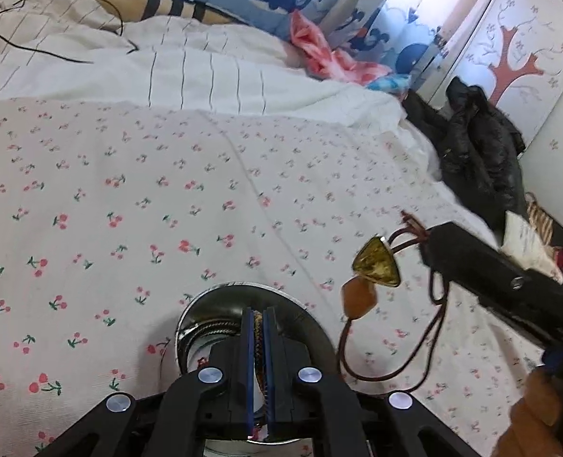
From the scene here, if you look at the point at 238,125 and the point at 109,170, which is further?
the point at 238,125

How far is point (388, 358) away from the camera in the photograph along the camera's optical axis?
0.231 m

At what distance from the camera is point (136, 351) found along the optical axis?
0.150 metres

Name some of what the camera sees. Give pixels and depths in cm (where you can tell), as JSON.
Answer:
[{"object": "amber-pendant cord necklace", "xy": [374, 261]}, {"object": "metal tin", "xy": [250, 294], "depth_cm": 17.8}, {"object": "cherry-print sheet", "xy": [64, 218], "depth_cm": 17.8}]

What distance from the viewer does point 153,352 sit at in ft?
0.513

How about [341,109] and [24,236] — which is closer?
[24,236]

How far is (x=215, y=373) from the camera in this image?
76 mm

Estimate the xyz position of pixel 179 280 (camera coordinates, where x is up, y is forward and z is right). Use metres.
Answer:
(-0.038, 0.204, -0.074)

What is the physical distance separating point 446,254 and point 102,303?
0.618 ft

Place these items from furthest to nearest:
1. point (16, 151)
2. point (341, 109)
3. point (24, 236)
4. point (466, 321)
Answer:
point (341, 109), point (466, 321), point (16, 151), point (24, 236)

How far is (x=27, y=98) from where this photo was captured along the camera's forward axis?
0.767 feet

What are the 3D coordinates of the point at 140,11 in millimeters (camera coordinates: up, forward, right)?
(584, 555, -351)

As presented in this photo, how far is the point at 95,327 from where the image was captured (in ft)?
0.472

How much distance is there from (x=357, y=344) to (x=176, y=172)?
0.234 metres

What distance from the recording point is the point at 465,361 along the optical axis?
288 mm

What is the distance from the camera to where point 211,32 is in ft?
2.052

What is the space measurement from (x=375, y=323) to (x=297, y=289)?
3.30 inches

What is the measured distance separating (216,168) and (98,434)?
0.289m
